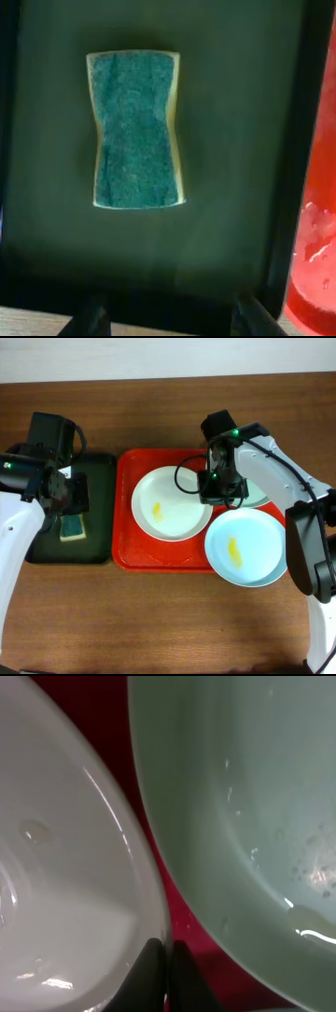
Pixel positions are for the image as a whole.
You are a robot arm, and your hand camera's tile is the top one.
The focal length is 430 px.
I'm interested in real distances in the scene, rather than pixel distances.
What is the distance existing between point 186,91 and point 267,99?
51mm

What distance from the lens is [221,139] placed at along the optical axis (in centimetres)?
27.3

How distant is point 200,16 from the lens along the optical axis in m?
0.27

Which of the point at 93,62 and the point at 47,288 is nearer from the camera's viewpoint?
the point at 93,62

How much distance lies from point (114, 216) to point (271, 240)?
4.03 inches

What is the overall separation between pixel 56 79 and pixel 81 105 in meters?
0.02

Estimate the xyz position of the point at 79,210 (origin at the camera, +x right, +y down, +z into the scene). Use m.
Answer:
(-0.058, 0.027, 0.285)

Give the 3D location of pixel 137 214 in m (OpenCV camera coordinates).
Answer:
(-0.019, 0.030, 0.283)

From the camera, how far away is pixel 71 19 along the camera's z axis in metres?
0.27

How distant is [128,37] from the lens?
0.27m

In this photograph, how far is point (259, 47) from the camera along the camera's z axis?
0.27m

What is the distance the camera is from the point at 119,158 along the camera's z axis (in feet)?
0.82

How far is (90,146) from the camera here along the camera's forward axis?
0.28 meters

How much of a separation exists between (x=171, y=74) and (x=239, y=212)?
9.9 cm

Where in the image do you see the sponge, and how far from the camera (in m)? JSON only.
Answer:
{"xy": [135, 127], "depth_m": 0.248}

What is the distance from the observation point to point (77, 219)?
11.25 inches

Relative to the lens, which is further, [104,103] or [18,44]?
[18,44]
